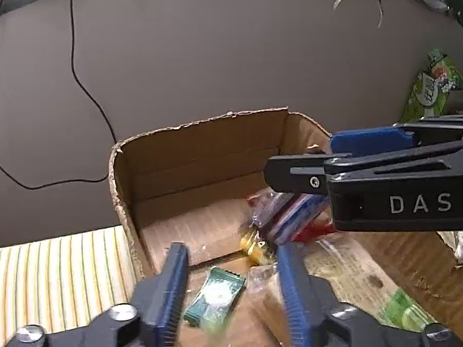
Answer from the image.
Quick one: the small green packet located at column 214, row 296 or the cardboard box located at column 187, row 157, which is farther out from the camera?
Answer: cardboard box
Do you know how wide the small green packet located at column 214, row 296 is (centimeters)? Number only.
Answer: 2.5
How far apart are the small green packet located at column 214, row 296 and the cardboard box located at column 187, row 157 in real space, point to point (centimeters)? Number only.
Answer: 11.8
